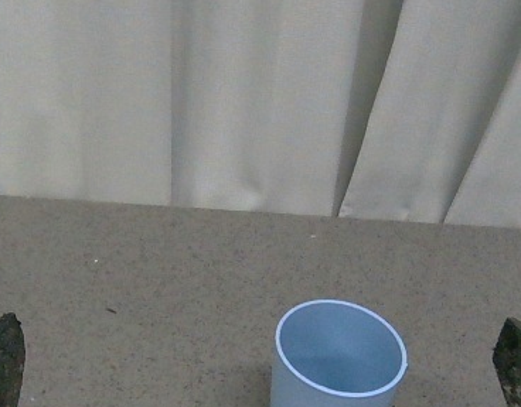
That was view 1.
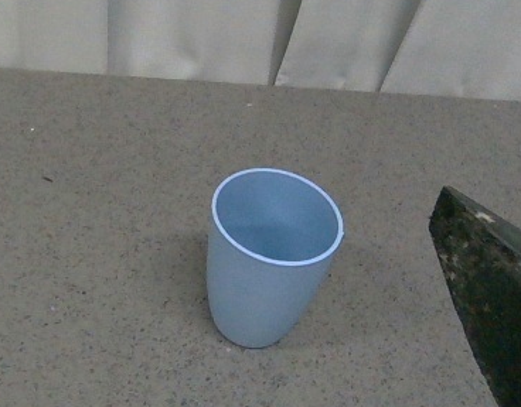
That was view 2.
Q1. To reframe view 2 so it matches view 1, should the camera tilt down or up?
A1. up

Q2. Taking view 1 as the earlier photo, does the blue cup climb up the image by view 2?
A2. yes

